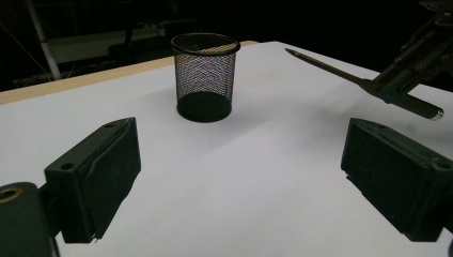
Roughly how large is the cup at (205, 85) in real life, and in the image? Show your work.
Physical size: about 12.8 cm
Edge pixels: (205, 33), (205, 121)
Apparent size = 121 - 33 = 88 px
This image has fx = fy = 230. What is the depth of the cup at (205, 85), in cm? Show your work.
Distance from the camera = focal length * physical size / apparent size = 230 * 12.8 / 88 = 33.5 cm
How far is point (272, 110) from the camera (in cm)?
36.3
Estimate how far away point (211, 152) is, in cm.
27.7
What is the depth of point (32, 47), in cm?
142.3
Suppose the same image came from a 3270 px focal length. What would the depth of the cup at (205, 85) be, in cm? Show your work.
Distance from the camera = focal length * physical size / apparent size = 3270 * 12.8 / 88 = 475.6 cm
